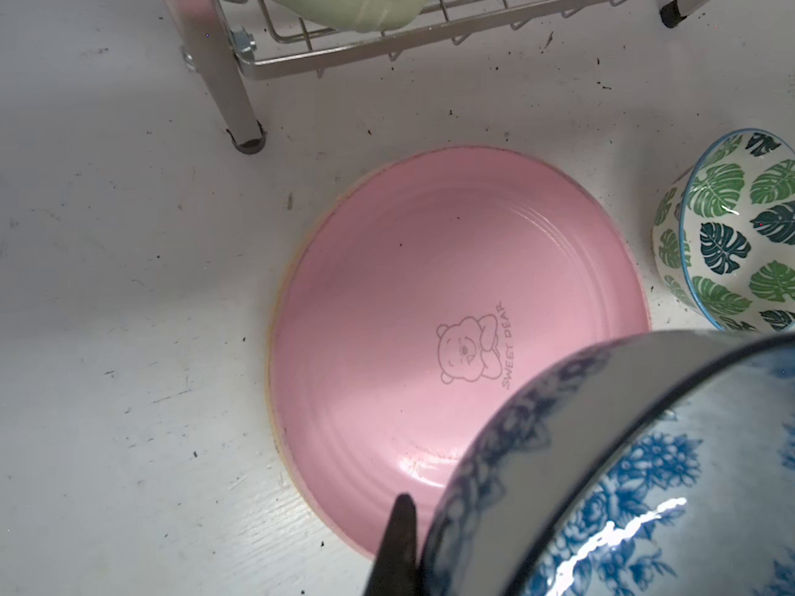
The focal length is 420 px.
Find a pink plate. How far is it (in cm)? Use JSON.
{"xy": [465, 271], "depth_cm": 23.2}
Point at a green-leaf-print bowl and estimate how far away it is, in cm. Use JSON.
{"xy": [738, 224], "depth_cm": 30.3}
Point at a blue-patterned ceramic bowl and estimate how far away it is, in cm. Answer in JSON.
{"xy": [668, 505], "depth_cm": 12.4}
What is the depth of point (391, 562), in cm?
7.3
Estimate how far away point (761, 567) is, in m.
0.112
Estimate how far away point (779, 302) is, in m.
0.275
